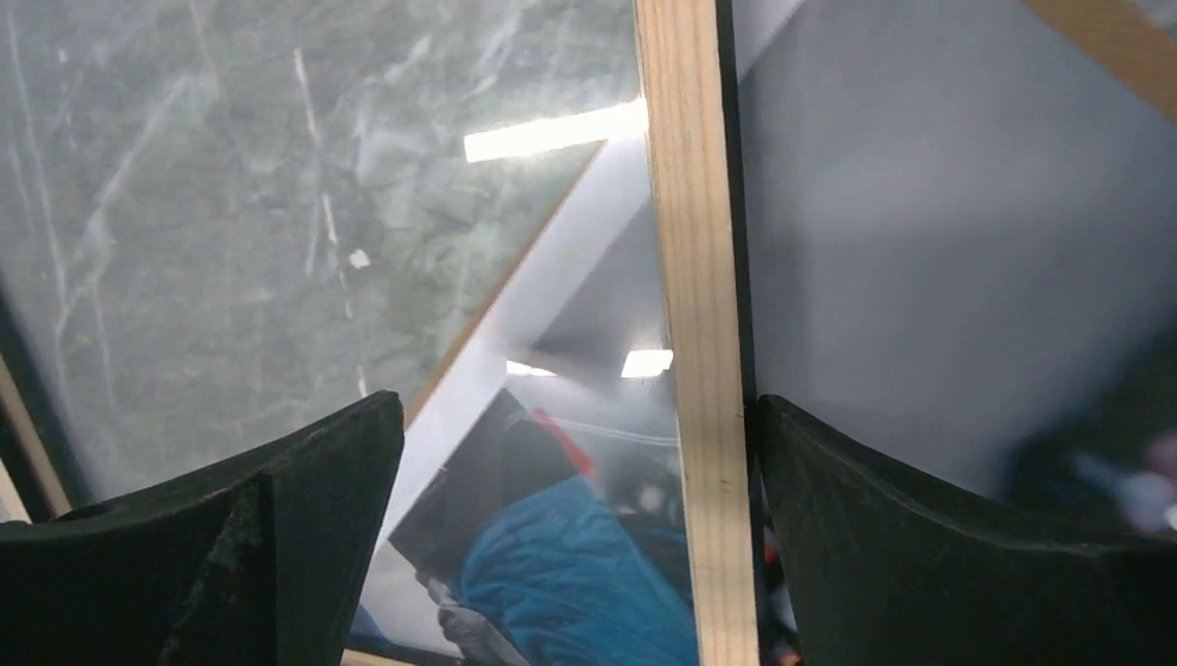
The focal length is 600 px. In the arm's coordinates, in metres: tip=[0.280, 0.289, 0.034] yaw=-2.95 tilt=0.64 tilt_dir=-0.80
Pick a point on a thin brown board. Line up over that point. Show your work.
Thin brown board: pixel (684, 56)
Going straight down, the gripper lands at: (606, 375)
Offset right in the picture: about 0.022 m
Offset up in the picture: about 0.079 m
Picture right, in the arm's axes = (cos(yaw), sin(yaw)) = (cos(-2.95), sin(-2.95)) = (-0.982, -0.190)
Picture up, in the arm's axes = (-sin(yaw), cos(yaw)) = (0.190, -0.982)
Move = offset right * picture right + offset up * picture up = 0.022 * (-0.982, -0.190) + 0.079 * (0.190, -0.982) = (-0.007, -0.082) m
Target = tip + move = (0.280, 0.289) + (-0.007, -0.082) = (0.273, 0.207) m
Length of the move = sqrt((-0.007)^2 + (-0.082)^2) = 0.082 m
Lined up before moving (within 0.02 m)? 0.082 >= 0.02, so no
